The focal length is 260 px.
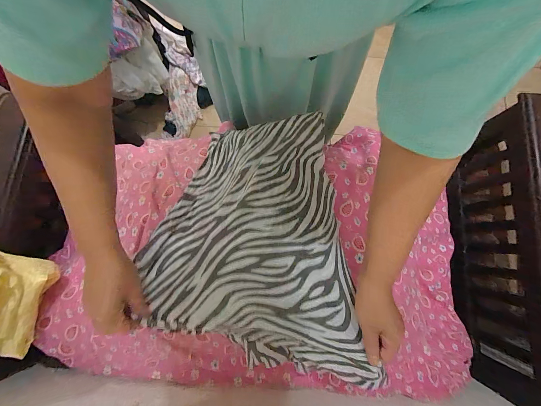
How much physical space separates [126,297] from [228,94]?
1.475 ft

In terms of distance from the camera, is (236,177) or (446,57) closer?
(446,57)

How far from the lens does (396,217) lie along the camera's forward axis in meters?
0.298

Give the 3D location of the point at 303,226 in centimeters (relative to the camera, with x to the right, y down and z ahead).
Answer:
(5.4, 3.9, 42.5)

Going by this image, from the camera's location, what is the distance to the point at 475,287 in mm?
689

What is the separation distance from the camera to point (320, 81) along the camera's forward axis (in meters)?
0.495

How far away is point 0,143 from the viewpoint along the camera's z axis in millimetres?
492

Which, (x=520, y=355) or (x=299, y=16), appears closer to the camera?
(x=299, y=16)

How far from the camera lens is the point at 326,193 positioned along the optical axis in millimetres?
459

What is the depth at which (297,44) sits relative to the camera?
0.260 metres

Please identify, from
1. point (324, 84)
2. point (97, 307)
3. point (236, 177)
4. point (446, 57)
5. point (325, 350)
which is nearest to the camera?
point (446, 57)

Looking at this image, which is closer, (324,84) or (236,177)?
(236,177)

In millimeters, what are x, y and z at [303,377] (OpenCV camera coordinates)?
(69, 366, 549)

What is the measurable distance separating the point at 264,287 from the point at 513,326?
1.999 ft

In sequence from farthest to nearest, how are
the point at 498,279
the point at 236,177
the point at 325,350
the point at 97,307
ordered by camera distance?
1. the point at 498,279
2. the point at 236,177
3. the point at 325,350
4. the point at 97,307

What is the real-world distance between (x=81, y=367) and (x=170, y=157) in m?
0.470

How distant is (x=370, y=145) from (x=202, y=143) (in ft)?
1.196

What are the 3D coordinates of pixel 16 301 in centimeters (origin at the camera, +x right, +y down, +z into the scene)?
(-41.0, 15.8, 42.9)

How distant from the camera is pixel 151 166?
0.540m

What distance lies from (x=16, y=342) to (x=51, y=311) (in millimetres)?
61

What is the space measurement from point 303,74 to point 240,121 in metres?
0.264

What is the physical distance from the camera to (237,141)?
0.511 m

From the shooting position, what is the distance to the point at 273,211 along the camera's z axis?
42.8 centimetres
